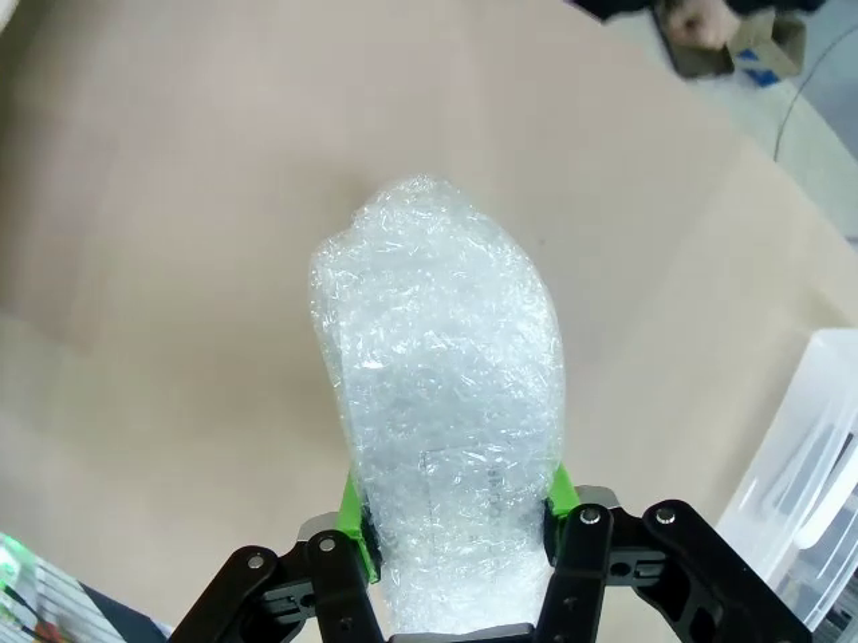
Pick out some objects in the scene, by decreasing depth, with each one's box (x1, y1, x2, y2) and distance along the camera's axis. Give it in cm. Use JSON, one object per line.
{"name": "small cardboard box", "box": [727, 9, 807, 87], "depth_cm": 109.7}
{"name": "clear plastic bin", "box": [717, 330, 858, 640], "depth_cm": 29.6}

